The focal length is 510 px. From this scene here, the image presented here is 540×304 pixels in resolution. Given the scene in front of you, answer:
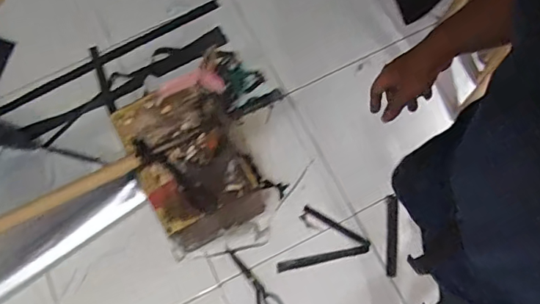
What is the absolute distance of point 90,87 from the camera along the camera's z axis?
1.505 metres

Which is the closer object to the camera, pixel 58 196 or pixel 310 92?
pixel 58 196

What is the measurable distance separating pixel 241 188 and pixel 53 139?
62.1 centimetres

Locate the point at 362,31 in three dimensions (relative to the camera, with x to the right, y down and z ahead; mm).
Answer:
(293, -381, 1612)

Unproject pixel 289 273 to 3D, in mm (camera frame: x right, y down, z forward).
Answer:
(50, 310, 1296)

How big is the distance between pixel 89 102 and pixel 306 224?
72.5cm

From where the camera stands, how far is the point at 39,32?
63.33 inches

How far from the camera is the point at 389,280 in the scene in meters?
1.283

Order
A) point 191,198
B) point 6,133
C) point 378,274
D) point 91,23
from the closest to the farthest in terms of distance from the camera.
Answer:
point 191,198 → point 378,274 → point 6,133 → point 91,23

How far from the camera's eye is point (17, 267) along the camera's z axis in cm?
132.7

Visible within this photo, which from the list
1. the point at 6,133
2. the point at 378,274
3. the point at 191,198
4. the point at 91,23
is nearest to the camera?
the point at 191,198

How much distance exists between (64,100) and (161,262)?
56.9 cm

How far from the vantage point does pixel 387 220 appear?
1344mm

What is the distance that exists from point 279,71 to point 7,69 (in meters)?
0.828

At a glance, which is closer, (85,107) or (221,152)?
(221,152)

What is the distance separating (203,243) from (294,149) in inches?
13.97

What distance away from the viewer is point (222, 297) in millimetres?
1281

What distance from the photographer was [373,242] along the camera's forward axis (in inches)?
52.32

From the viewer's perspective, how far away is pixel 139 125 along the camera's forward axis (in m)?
1.223

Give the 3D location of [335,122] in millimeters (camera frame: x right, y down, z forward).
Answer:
(186, -82, 1438)

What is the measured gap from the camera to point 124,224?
53.28 inches

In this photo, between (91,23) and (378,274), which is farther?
(91,23)

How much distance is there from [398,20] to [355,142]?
0.426 metres
